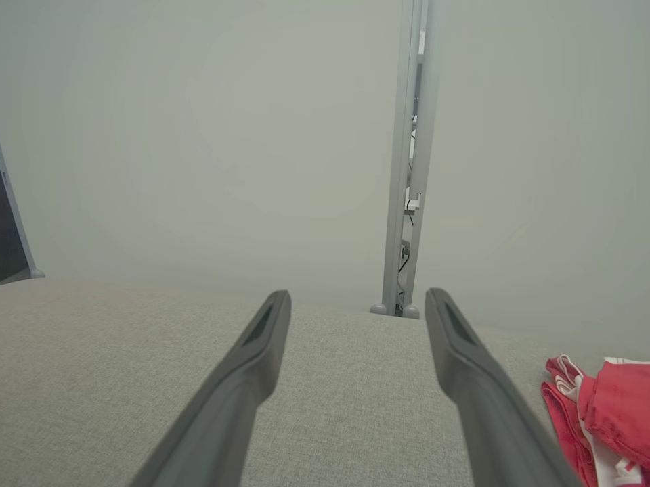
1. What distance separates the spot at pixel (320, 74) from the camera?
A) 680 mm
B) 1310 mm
A
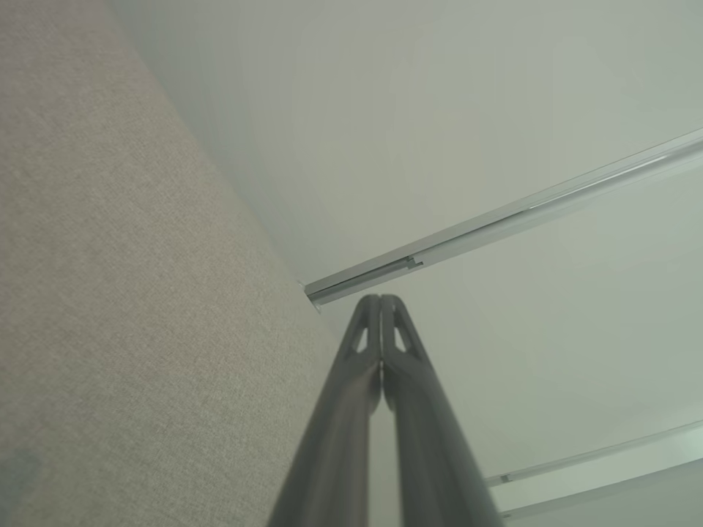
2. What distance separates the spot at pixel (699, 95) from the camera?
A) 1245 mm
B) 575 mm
B
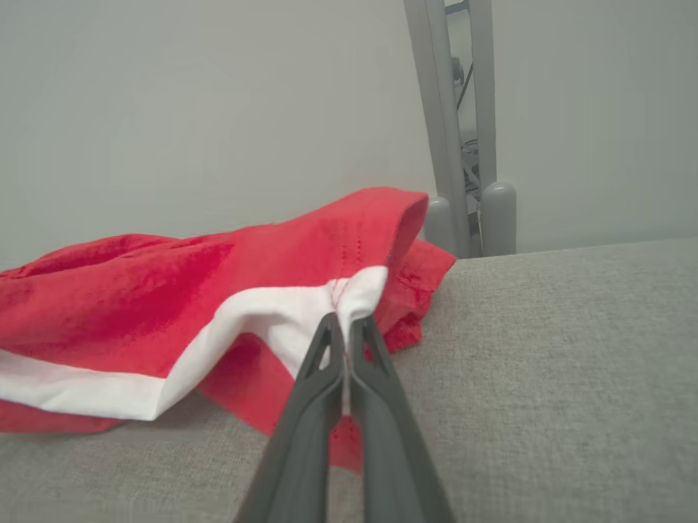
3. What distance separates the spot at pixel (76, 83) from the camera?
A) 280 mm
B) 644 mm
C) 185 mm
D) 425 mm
D
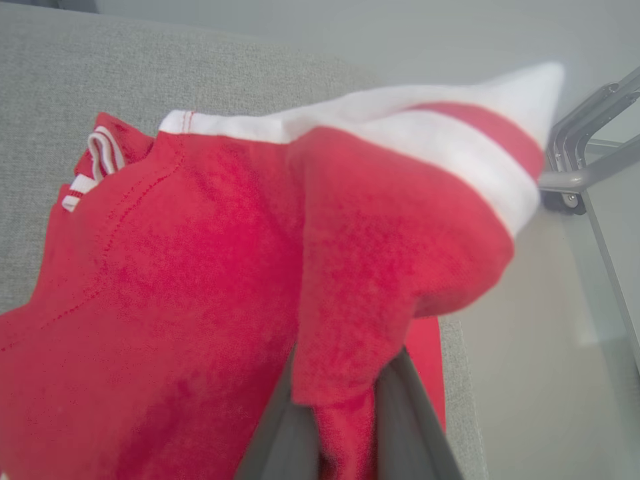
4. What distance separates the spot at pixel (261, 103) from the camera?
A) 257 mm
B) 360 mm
A
